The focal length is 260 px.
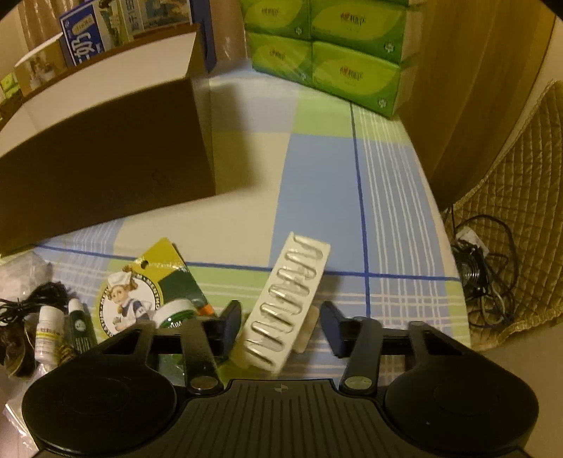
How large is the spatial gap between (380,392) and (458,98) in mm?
670

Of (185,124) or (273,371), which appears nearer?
(273,371)

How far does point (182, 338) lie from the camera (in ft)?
0.260

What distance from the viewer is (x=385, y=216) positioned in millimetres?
220

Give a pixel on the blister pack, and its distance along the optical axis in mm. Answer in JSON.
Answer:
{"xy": [289, 307], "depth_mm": 138}

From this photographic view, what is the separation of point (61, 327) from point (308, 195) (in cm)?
24.7

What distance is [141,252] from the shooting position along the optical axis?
20.3cm

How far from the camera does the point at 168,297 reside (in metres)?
0.182

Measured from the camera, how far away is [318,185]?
23.9cm

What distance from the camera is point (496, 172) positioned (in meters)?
0.482

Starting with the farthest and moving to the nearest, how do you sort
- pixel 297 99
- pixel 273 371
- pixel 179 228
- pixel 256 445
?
pixel 297 99, pixel 179 228, pixel 273 371, pixel 256 445

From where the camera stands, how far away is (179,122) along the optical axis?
6.31 inches

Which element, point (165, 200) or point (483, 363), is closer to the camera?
point (483, 363)

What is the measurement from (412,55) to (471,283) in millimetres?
435

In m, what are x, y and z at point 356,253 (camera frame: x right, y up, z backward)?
(0.060, -0.007, -0.201)

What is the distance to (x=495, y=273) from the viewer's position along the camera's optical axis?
48.5 centimetres

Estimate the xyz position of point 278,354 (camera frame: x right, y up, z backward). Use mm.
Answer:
(-1, -49, -111)

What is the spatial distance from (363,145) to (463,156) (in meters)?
0.533
